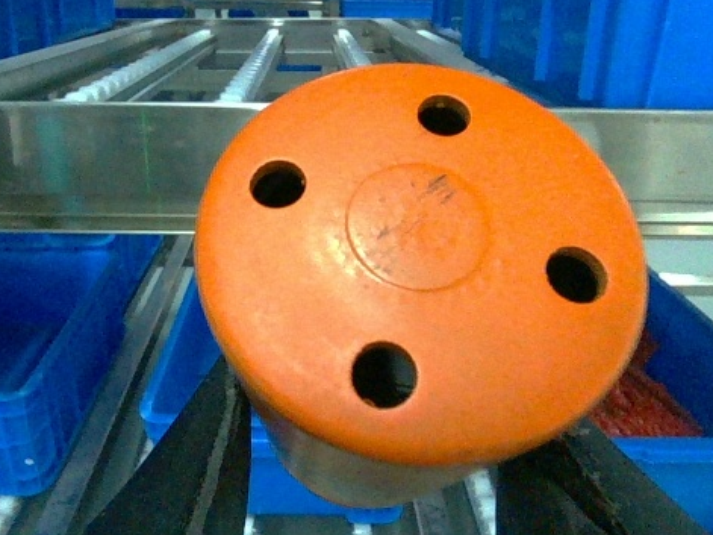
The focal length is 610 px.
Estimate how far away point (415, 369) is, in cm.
6.3
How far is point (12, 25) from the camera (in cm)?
75.4
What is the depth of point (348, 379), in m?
0.062
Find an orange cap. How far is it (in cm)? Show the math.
Pixel: (420, 255)
Edges: (197, 265), (644, 265)
Apparent size = 644 − 197 = 447 px
Real size ≈ 4.8 cm
Depth = focal length × real size / apparent size = 610 × 4.8 / 447 = 6.6 cm
